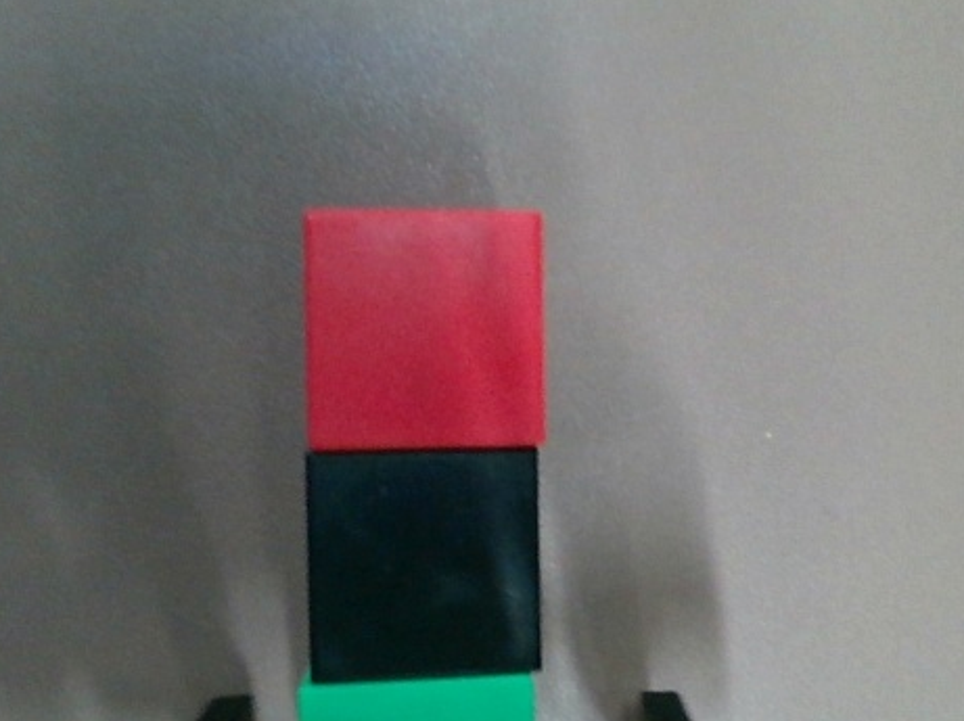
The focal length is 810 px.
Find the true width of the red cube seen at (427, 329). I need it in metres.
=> 0.034m
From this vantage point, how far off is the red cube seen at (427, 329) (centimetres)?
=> 11.6cm
